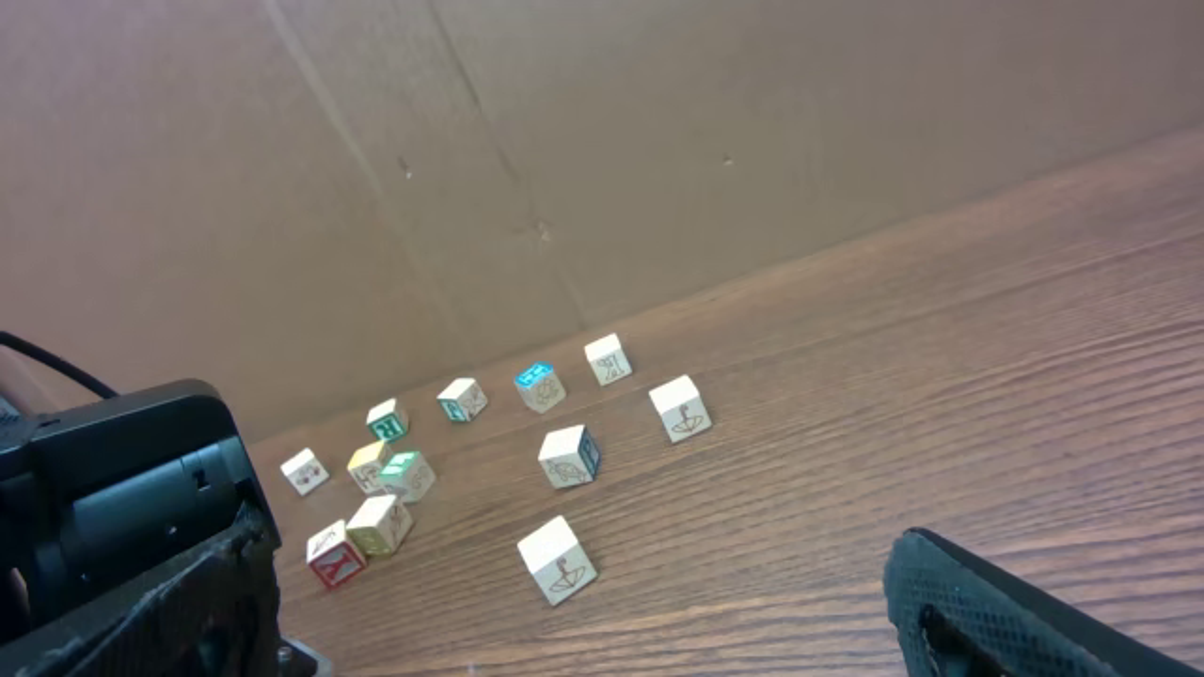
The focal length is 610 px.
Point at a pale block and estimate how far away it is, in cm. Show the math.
Position in the image: (561, 570)
Opposite edges: (538, 531), (576, 591)
Size in the image = sqrt((576 - 538)**2 + (591 - 531)**2) = 71 px
Actual size ~ 3.9 cm
Depth = focal length * actual size / size in the image = 610 * 3.9 / 71 = 33.5 cm
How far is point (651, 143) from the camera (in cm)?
55.7
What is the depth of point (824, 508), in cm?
31.9
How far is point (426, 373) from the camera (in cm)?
71.7
